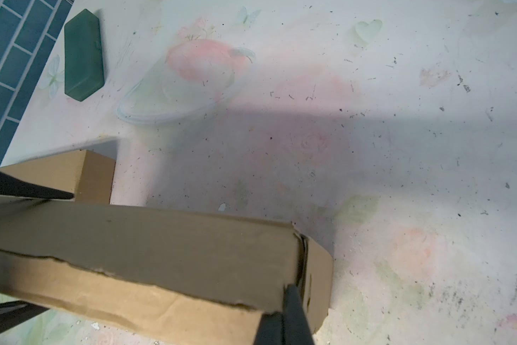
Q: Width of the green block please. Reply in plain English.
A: That'd be about 8 cm.
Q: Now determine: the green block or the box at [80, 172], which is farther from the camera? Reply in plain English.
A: The green block is the farther one.
